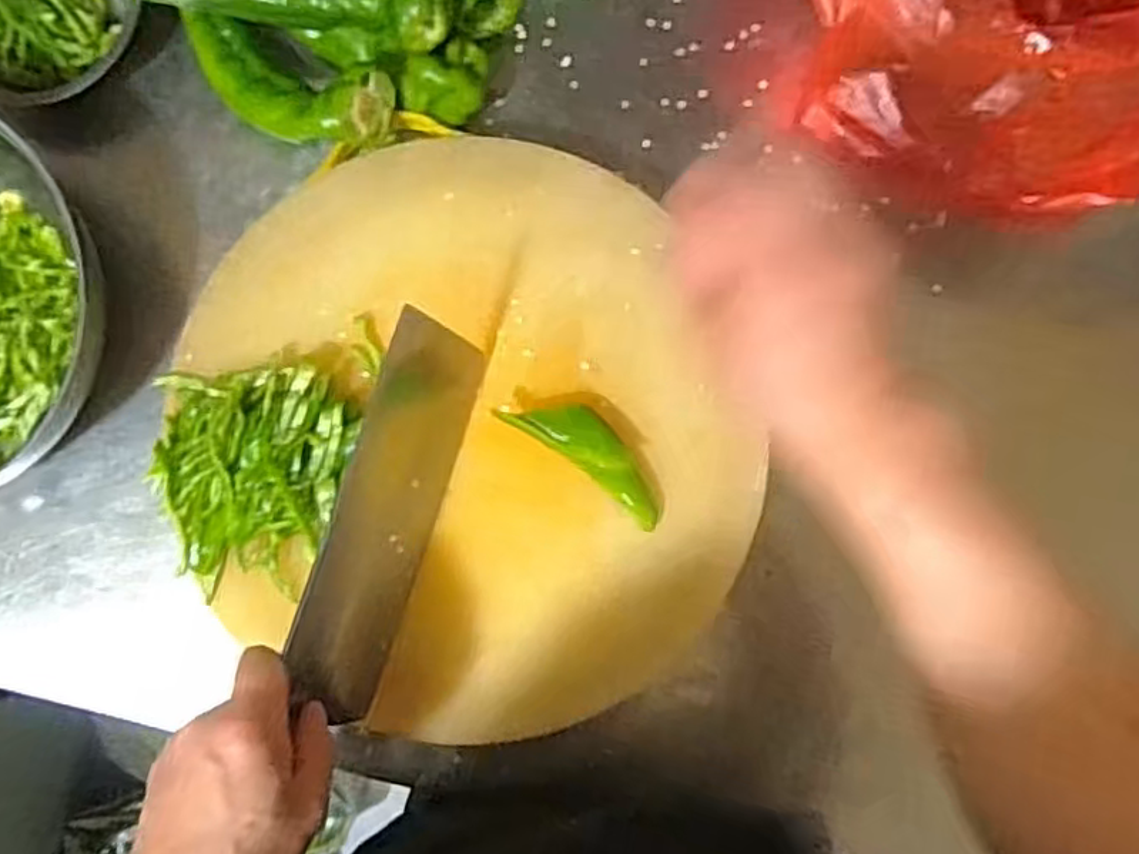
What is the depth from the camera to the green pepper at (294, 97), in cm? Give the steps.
Opposite edges: (186, 40), (395, 116)
Real size across the view ≈ 14.0 cm
Size in the image = √((395 - 186)² + (116 - 40)²) = 222 px
Focal length ≈ 880 px
Distance from the camera = focal length × real size / size in the image = 880 × 14.0 / 222 = 55.5 cm
